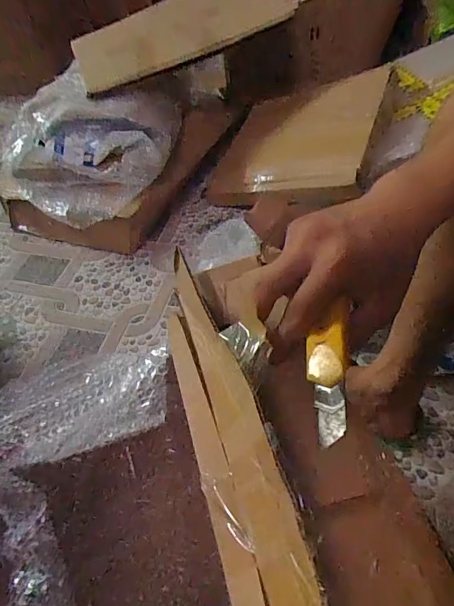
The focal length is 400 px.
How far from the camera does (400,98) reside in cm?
94.1

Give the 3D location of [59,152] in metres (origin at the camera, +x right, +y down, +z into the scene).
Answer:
(-0.373, -0.335, 0.892)

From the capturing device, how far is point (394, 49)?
1.140 m

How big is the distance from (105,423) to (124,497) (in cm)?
16.6

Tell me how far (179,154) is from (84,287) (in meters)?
0.467

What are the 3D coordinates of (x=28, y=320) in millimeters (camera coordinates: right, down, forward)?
(-415, 38, 838)

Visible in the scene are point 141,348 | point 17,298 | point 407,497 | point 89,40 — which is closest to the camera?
point 407,497

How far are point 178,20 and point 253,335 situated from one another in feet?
4.564

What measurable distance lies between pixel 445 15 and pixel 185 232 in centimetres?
91.0

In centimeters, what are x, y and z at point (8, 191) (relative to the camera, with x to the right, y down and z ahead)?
(-51.3, -26.2, 94.4)

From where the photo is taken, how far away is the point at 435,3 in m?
1.032

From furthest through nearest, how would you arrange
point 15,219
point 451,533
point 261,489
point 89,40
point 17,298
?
point 89,40, point 15,219, point 17,298, point 451,533, point 261,489

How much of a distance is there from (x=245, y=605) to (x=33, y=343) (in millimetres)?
710

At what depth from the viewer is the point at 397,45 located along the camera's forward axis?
1131 mm

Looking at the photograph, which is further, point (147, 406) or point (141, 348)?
point (141, 348)

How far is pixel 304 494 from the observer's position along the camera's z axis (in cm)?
25.5

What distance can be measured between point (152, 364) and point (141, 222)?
0.631 m

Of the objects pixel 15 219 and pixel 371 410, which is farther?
pixel 15 219

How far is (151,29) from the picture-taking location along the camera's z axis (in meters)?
1.241

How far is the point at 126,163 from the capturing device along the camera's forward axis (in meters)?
0.870

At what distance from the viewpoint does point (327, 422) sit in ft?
0.754

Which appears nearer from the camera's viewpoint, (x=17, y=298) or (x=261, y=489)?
(x=261, y=489)

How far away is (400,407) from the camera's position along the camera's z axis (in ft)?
2.168
